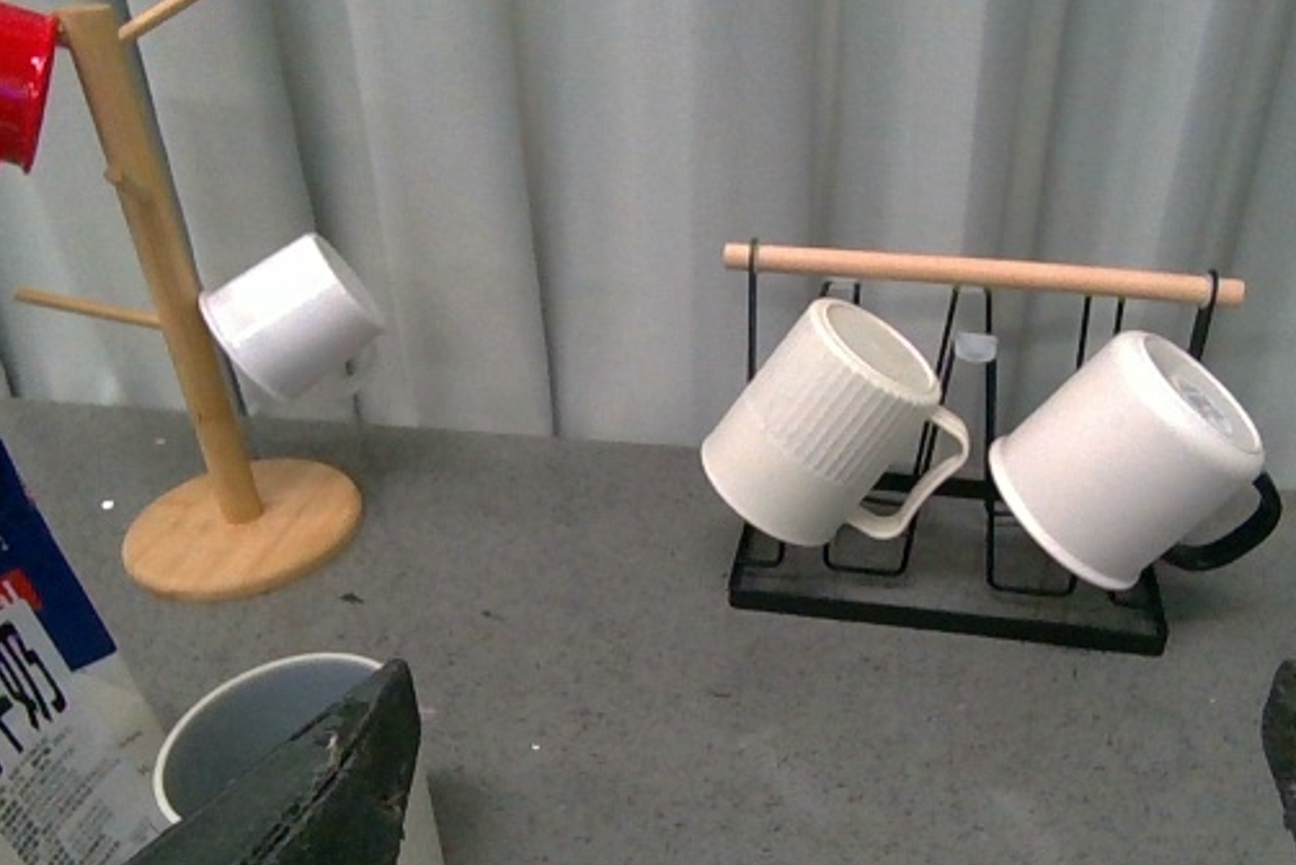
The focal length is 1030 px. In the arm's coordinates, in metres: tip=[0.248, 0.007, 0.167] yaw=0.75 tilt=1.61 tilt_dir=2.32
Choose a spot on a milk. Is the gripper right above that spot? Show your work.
Milk: at (1, 719)
Spot straight below the gripper: below the image
Gap right in the image: about -0.229 m
Gap up in the image: about 0.149 m
Image right, in the arm's axes = (cos(yaw), sin(yaw)) = (cos(0.75), sin(0.75)) = (0.732, 0.682)
Image up, in the arm's axes = (-sin(yaw), cos(yaw)) = (-0.682, 0.732)
Move = gap right * image right + gap up * image up = -0.229 * (0.732, 0.682) + 0.149 * (-0.682, 0.732) = (-0.269, -0.047) m
Target = tip + move = (0.248, 0.007) + (-0.269, -0.047) = (-0.021, -0.040) m
Length of the move = sqrt((-0.269)^2 + (-0.047)^2) = 0.273 m
Lined up (within 0.02 m)? 0.273 >= 0.02, so no
